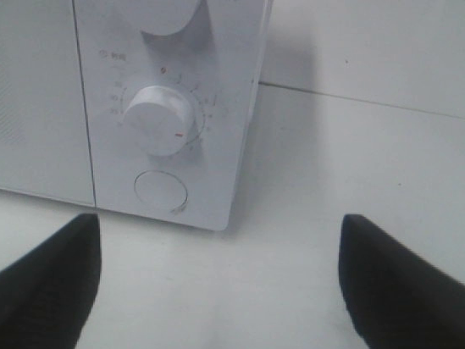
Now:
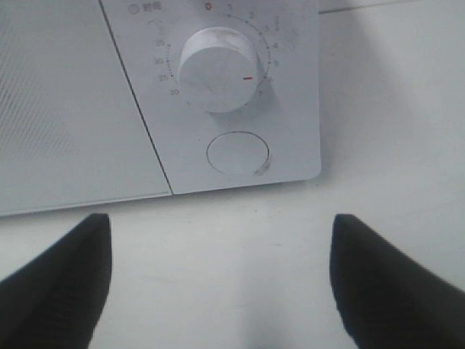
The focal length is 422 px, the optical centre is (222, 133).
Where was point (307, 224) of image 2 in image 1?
[201, 268]
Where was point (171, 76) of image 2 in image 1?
[120, 112]
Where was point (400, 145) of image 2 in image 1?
[303, 223]
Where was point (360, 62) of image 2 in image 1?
[301, 141]
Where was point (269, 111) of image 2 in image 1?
[194, 164]
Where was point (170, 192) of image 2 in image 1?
[94, 205]
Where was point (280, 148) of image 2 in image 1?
[197, 197]
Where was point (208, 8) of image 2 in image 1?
[163, 71]
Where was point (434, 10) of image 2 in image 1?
[380, 116]
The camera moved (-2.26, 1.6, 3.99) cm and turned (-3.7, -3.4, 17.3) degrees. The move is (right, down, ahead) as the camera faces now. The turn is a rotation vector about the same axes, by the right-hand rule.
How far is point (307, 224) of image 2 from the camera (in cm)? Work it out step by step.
In image 1: (201, 268)
Lens distortion: small
Corrected for the turn = (201, 268) rotated by (3.7, 3.4, -17.3) degrees = (262, 236)
Shift in x = 262 − 307 = -45 px
Pixels from centre = 262 − 222 = 40 px
Depth = (focal length × move right − pixels from centre × move ahead) ÷ shift = (422 × (-2.26) − 40 × 3.99) ÷ (-45) = (-953.72 − 159.6) ÷ (-45) = -1113.32 ÷ (-45) = 24.7 cm
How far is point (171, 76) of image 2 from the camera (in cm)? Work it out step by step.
In image 1: (120, 112)
Lens distortion: small
Corrected for the turn = (120, 112) rotated by (3.7, 3.4, -17.3) degrees = (140, 113)
Shift in y = 113 − 76 = 37 px
Pixels from centre = 113 − 133 = -20 px
Depth = (focal length × move down − pixels from centre × move ahead) ÷ shift = (422 × 1.6 − (-20) × 3.99) ÷ 37 = (675.2 − (-79.8)) ÷ 37 = 755 ÷ 37 = 20.4 cm
